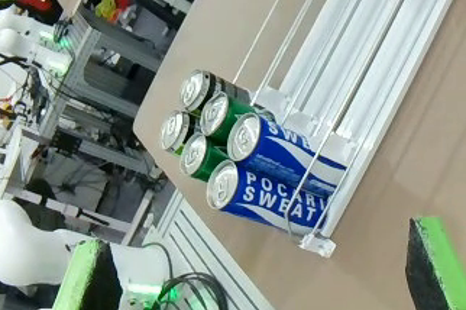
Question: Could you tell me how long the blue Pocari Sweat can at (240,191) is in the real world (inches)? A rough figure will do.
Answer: ~5 in

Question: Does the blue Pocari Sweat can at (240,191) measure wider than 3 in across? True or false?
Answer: False

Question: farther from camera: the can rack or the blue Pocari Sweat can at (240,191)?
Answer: The can rack

